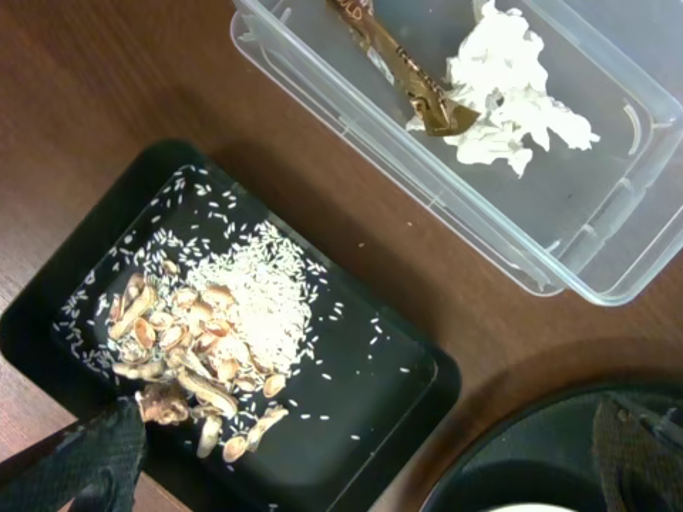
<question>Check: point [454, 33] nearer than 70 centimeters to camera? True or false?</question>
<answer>true</answer>
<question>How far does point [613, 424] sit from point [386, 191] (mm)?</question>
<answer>The distance is about 280 millimeters.</answer>
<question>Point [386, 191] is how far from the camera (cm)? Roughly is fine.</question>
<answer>Estimated at 35 centimeters.</answer>
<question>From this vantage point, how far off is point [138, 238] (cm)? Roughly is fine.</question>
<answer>Estimated at 35 centimeters.</answer>
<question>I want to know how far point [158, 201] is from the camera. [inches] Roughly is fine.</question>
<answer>About 14 inches from the camera.</answer>
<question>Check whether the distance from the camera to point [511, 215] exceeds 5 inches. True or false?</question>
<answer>true</answer>
